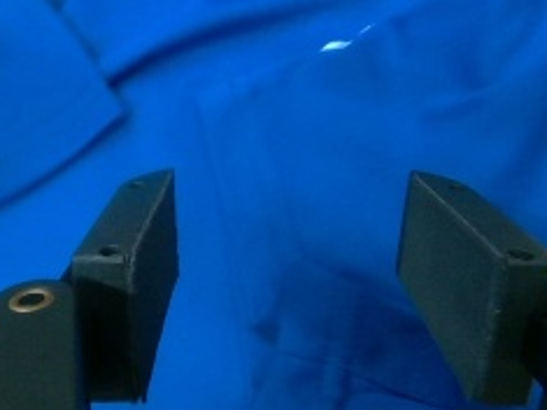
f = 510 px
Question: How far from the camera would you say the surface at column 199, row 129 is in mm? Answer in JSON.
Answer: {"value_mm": 177}

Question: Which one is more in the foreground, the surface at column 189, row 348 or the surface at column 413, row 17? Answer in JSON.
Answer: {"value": "surface at column 189, row 348"}

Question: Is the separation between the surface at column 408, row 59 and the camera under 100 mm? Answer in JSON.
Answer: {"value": false}

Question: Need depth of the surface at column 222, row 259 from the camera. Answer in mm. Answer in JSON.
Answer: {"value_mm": 157}

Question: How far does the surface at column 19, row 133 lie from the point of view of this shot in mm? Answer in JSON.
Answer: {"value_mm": 189}

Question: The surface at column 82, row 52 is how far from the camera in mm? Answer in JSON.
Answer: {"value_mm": 196}

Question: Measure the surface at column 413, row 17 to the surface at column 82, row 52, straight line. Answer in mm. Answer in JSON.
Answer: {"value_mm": 126}

